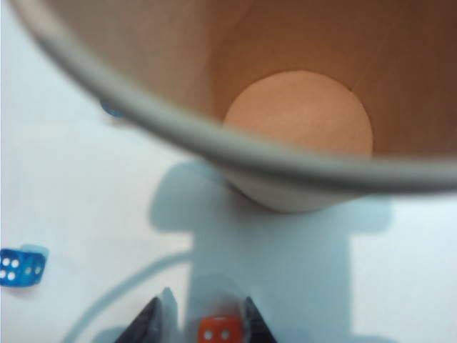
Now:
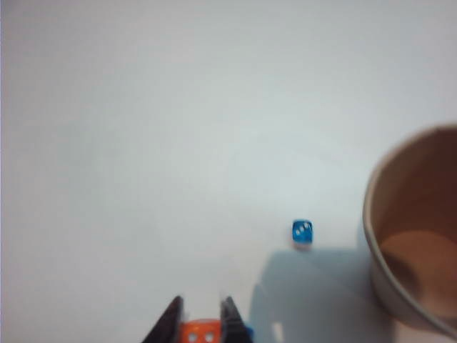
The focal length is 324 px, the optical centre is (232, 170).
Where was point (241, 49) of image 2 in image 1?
out of view
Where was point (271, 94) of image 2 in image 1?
out of view
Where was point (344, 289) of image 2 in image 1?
[187, 177]
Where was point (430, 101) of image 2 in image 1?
out of view
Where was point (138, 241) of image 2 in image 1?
out of view
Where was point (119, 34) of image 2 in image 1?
out of view
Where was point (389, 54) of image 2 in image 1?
out of view
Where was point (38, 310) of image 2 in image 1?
out of view
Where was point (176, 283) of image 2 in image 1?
out of view
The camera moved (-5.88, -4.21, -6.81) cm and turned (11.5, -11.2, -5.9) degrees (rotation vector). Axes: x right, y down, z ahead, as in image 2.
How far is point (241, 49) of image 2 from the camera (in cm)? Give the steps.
In image 1: out of view, so can't triangulate
Estimated depth ≈ 29.3 cm
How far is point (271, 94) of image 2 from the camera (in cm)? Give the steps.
In image 1: out of view, so can't triangulate
Estimated depth ≈ 26.2 cm
